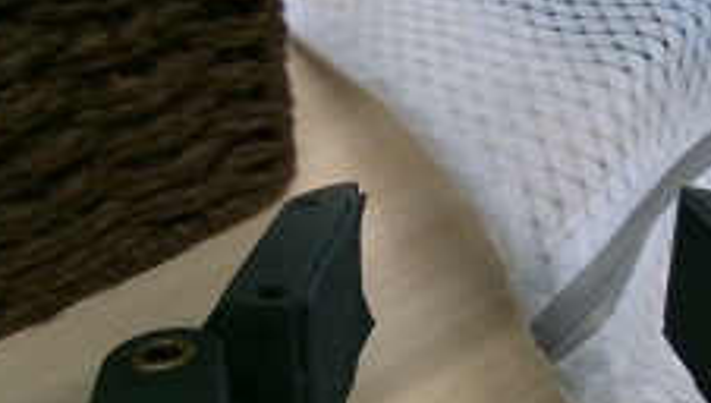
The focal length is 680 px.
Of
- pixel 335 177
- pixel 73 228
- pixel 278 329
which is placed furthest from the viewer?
pixel 335 177

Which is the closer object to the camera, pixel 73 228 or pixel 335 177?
pixel 73 228

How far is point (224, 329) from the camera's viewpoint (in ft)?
0.262

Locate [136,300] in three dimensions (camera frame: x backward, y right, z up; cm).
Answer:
(-16.9, -5.0, -2.3)

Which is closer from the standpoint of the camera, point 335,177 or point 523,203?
point 523,203

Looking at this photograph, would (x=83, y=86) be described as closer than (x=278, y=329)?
No

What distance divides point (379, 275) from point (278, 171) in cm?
3.6

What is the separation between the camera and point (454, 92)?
165 mm

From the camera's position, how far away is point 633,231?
0.475ft

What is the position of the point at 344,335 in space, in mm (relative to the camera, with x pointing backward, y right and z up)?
(-96, -1, -19)

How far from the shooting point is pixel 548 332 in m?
0.137

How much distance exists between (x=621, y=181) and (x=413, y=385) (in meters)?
0.068

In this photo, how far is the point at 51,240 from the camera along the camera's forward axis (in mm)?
147

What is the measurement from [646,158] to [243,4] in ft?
0.306

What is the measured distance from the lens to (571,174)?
14.4 cm

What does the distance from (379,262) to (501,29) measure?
0.069 m

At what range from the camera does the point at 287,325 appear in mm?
78

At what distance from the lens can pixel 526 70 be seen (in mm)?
162

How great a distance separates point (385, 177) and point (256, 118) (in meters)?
0.050

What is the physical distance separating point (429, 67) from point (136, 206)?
0.076 meters

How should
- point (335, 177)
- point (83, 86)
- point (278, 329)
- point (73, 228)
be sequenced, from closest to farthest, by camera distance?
point (278, 329) < point (83, 86) < point (73, 228) < point (335, 177)

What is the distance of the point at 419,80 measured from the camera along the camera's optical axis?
6.79 inches

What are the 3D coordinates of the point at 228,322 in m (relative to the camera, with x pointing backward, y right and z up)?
(-0.080, -0.014, -0.014)
